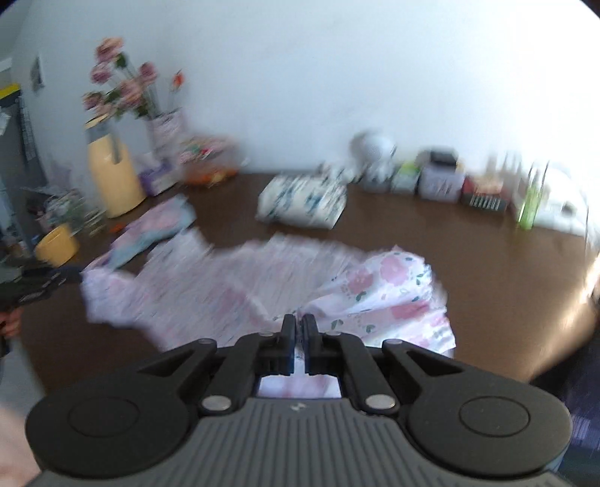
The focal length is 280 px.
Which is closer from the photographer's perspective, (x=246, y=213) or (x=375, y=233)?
(x=375, y=233)

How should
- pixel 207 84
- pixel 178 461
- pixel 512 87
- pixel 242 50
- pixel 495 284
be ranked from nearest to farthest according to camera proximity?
pixel 178 461 → pixel 495 284 → pixel 512 87 → pixel 242 50 → pixel 207 84

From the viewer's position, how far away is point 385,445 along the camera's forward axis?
4.2 cm

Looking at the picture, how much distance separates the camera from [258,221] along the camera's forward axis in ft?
1.80

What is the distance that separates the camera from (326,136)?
68.7cm

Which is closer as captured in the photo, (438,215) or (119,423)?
(119,423)

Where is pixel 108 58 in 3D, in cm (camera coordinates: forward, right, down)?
(47.2, -51.4, -52.4)

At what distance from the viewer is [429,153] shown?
1.936ft

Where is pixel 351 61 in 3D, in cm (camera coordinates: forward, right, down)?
(53.6, 12.1, -45.3)

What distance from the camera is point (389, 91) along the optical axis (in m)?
0.55

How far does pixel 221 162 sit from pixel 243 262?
385mm

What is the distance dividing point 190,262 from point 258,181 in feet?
1.17

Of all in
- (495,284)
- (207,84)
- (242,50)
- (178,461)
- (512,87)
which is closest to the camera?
(178,461)

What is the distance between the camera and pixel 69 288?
454mm

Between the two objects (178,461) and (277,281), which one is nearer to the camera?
(178,461)

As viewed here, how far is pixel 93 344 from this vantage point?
12.94 inches

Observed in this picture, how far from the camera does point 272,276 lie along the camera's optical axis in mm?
401

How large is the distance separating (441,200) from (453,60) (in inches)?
12.89

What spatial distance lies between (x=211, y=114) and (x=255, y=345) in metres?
0.88

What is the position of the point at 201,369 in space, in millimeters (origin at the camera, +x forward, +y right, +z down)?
(72, -29, 34)

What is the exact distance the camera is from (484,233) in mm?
428

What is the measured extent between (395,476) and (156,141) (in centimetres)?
98.2

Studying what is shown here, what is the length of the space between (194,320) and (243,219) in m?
0.27
